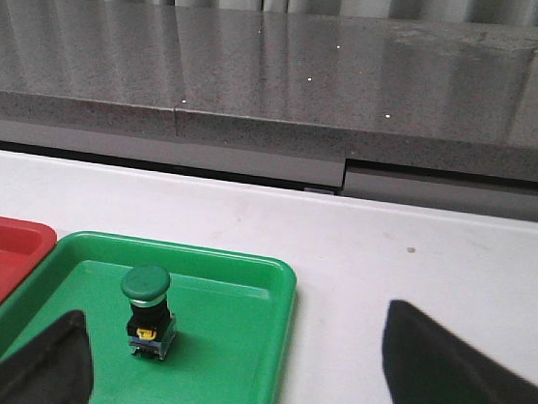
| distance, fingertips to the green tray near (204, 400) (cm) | 28.2 |
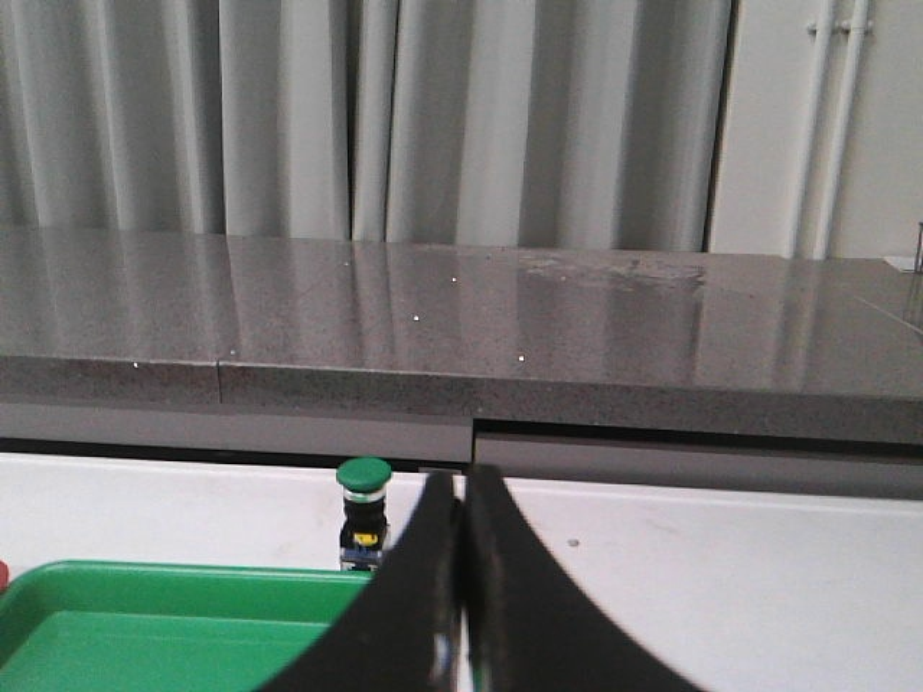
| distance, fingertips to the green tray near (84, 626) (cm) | 43.4 |
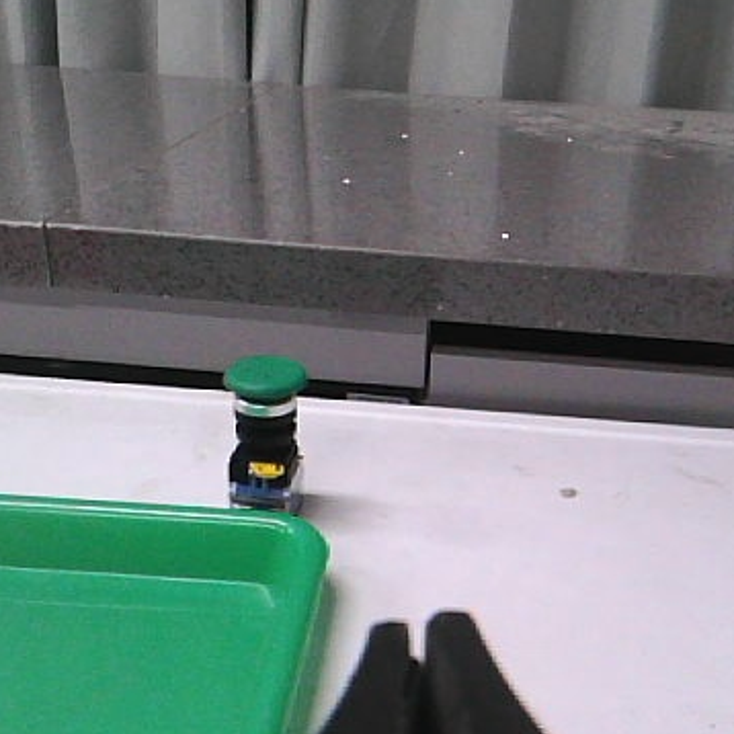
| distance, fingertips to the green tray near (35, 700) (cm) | 30.4 |
